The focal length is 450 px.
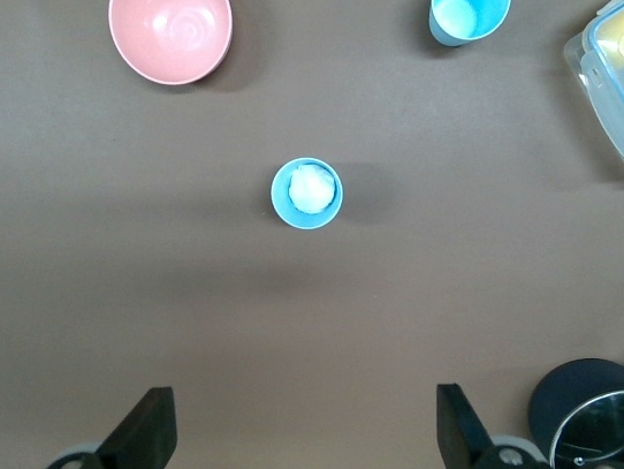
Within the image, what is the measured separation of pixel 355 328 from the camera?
58.7cm

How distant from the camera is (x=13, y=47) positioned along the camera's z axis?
21.94 inches

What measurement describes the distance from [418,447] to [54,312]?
535mm

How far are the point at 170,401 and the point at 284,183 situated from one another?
41.4 cm

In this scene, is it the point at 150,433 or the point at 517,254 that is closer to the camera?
the point at 150,433

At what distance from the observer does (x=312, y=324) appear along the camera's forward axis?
592mm

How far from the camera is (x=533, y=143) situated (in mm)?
517

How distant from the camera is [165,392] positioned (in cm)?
15.5

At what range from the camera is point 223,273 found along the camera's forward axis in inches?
23.21

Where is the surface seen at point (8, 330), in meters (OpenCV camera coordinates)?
(-0.419, 0.132, 0.638)

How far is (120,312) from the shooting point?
616 mm

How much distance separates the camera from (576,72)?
19.16 inches

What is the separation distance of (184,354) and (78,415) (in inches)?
7.48

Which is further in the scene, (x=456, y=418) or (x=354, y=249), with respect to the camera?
(x=354, y=249)

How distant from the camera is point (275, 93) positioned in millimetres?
537

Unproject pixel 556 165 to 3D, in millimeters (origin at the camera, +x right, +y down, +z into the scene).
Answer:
(296, -84, 520)

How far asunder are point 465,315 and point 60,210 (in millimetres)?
544

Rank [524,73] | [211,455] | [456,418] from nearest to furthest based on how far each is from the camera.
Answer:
1. [456,418]
2. [524,73]
3. [211,455]

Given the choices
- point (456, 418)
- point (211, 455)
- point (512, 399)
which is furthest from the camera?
point (211, 455)

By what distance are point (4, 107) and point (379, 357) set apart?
57.5cm

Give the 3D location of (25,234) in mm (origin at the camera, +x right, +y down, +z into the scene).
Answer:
(-377, 0, 606)

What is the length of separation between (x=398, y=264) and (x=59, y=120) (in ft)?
1.521

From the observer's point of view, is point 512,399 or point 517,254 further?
point 512,399
